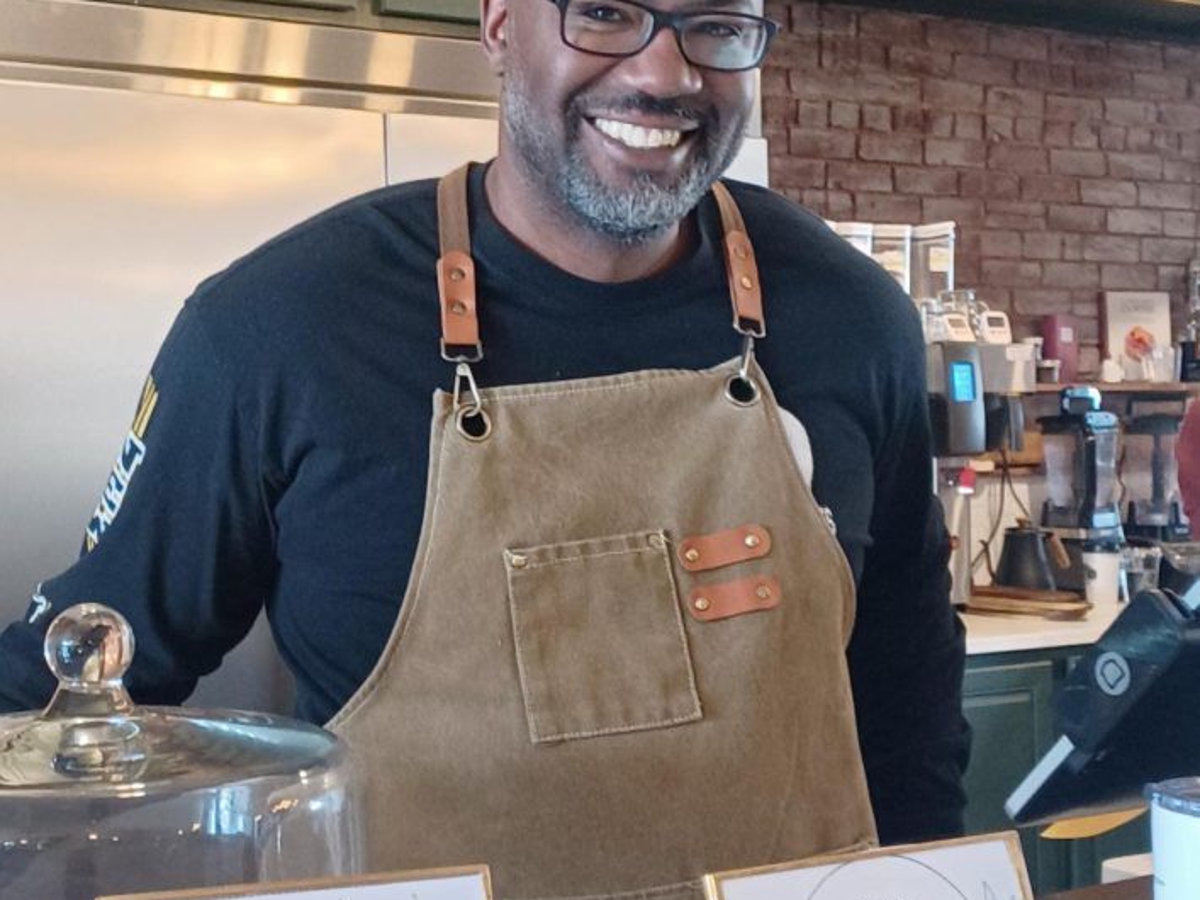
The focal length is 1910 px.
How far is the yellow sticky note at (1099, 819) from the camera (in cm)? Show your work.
Edge pixels: (1039, 833), (1143, 814)
Physical span ≈ 6.2 cm
Span in the image = √((1143 - 1039)² + (833 - 814)²) = 106 px
Depth = focal length × physical span / span in the image = 1910 × 6.2 / 106 = 111.7 cm
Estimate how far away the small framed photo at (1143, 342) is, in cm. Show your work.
Edge pixels: (1139, 291), (1139, 382)
Physical span ≈ 21.2 cm
Span in the image = 382 - 291 = 91 px
Depth = focal length × physical span / span in the image = 1910 × 21.2 / 91 = 445.0 cm
